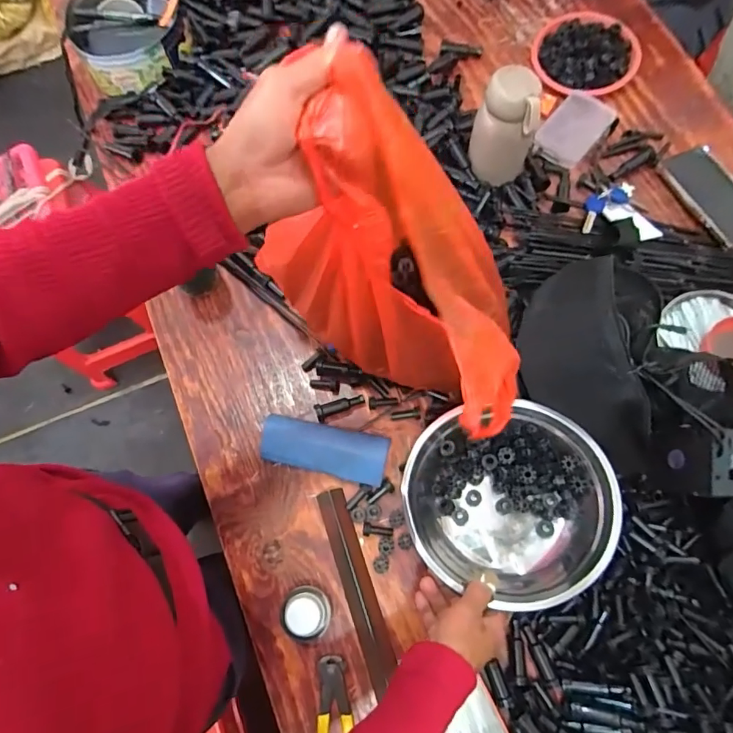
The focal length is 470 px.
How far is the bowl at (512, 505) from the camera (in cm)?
54.4
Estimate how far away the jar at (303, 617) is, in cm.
55.2
